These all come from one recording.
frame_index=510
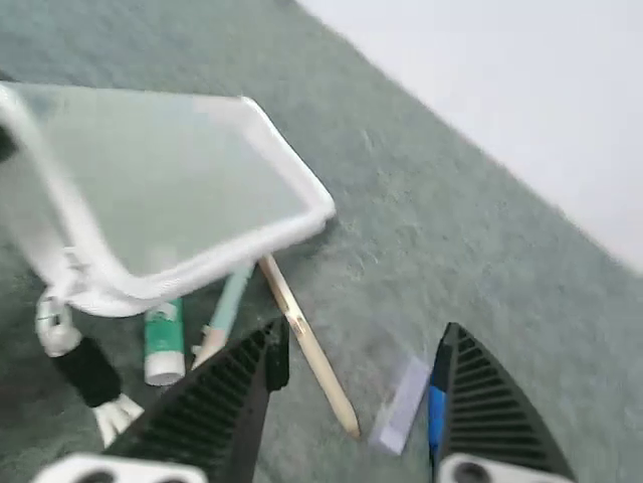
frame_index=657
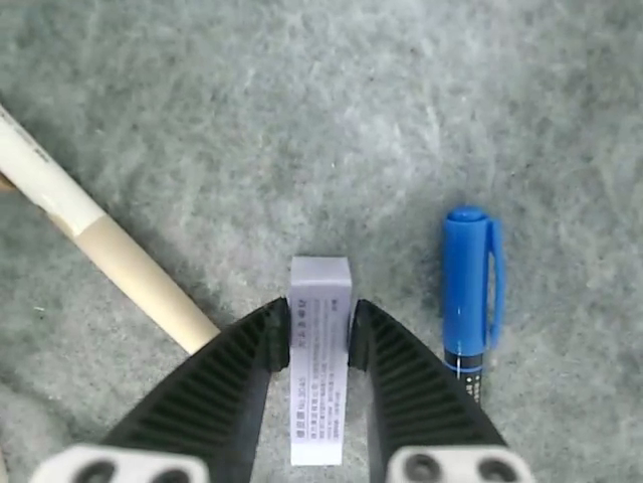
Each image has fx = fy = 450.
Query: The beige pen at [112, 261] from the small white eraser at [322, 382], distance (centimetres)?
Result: 6.5 centimetres
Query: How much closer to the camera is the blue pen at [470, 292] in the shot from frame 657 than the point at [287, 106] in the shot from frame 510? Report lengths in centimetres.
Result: 33.1 centimetres
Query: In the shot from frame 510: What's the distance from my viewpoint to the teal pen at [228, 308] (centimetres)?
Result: 28.3 centimetres
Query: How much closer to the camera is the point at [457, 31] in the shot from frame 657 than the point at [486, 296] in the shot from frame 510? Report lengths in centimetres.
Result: 26.9 centimetres
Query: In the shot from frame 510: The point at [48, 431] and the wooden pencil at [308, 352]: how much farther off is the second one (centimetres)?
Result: 5.7 centimetres
